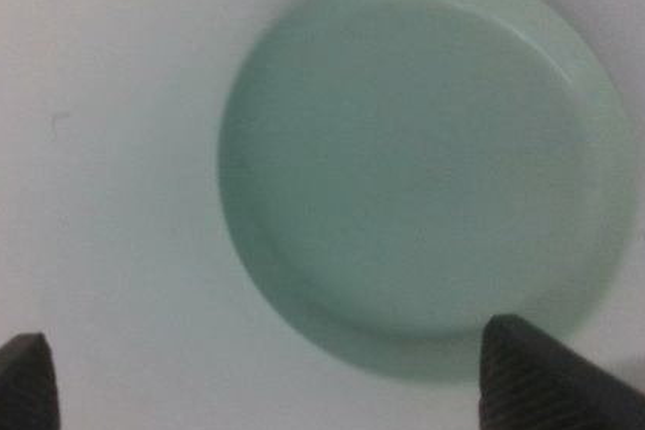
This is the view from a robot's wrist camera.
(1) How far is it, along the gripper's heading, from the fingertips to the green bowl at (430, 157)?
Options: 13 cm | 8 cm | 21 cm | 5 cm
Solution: 21 cm
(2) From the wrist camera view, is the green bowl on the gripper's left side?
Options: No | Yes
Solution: No
